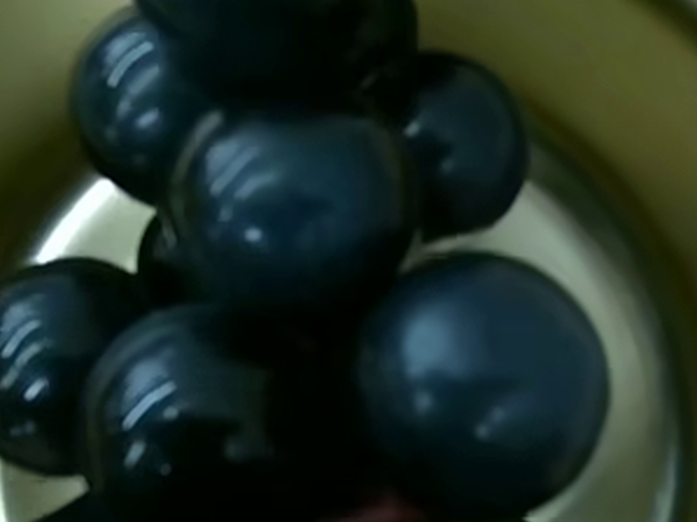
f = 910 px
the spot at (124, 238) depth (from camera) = 162 mm.
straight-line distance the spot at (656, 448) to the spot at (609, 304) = 25 mm.
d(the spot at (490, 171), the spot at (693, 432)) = 71 mm.
